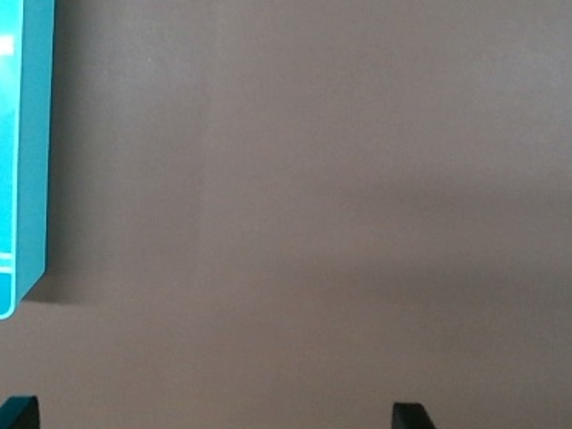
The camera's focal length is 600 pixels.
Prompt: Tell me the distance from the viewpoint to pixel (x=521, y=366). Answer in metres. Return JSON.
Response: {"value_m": 0.65}

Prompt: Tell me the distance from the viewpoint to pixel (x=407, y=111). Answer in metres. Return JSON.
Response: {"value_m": 0.60}

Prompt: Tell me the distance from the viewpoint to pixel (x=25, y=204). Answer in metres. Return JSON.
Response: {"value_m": 0.53}

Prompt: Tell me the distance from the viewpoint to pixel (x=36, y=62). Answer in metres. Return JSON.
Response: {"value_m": 0.53}

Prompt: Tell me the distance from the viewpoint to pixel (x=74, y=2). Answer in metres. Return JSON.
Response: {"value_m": 0.57}

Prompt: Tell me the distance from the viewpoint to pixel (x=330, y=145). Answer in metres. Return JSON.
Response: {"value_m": 0.60}

